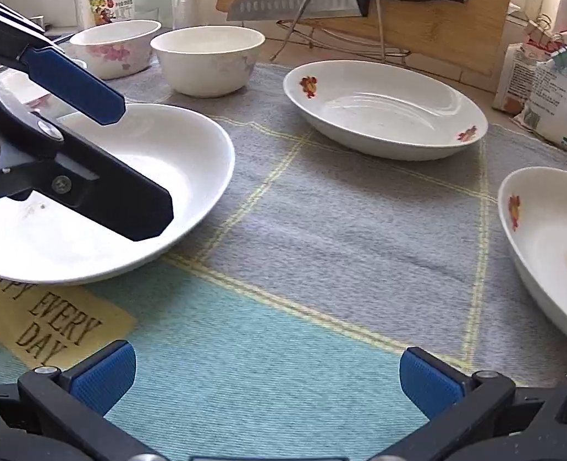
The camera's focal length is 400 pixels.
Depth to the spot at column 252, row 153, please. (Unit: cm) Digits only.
29.9
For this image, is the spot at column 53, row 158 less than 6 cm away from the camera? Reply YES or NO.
NO.
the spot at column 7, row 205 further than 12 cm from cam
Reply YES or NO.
YES.
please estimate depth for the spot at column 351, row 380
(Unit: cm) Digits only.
16.8
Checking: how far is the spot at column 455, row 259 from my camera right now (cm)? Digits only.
22.8
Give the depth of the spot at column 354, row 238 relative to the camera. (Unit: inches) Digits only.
9.2
